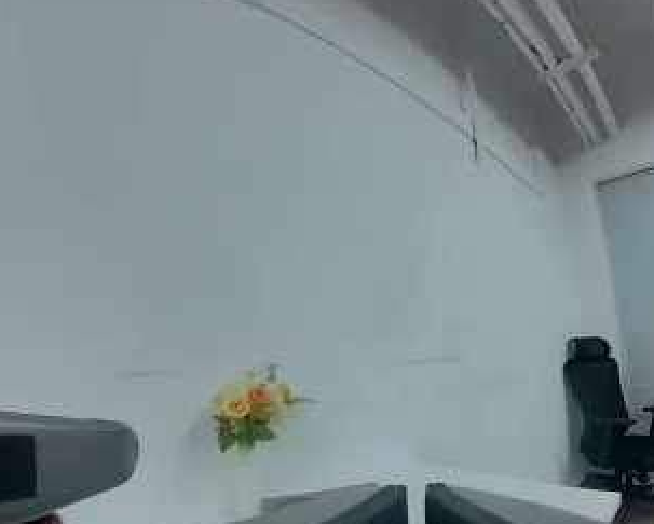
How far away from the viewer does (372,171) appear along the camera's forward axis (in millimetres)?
1022

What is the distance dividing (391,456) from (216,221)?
0.753m

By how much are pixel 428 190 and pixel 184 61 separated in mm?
844

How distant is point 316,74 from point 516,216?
1.215 m

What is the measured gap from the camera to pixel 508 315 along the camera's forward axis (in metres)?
1.301

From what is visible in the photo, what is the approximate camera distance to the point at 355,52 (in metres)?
1.127

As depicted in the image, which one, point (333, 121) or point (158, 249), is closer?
point (158, 249)

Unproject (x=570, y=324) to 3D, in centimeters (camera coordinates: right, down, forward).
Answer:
(163.1, 37.2, 177.5)

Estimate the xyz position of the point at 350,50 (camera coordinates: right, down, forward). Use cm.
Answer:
(5.1, -75.5, 111.7)

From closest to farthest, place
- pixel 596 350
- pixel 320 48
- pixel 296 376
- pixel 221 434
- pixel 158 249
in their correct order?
pixel 221 434 → pixel 158 249 → pixel 296 376 → pixel 320 48 → pixel 596 350

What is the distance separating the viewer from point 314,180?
893 mm

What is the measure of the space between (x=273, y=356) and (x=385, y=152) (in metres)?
0.746

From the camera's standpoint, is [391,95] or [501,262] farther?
[501,262]

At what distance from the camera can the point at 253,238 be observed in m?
0.764

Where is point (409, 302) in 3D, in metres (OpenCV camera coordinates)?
(0.249, 0.123, 0.977)

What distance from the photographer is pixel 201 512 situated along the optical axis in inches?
21.12

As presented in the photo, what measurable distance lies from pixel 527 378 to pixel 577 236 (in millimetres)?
1405

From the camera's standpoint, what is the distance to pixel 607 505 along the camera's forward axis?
1.134 ft

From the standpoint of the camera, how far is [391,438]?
0.817 m

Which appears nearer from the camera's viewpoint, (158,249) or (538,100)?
(158,249)

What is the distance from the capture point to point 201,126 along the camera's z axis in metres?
0.760

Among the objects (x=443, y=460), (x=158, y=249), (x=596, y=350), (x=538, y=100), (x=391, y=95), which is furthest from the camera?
(x=538, y=100)

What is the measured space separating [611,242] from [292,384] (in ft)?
7.906
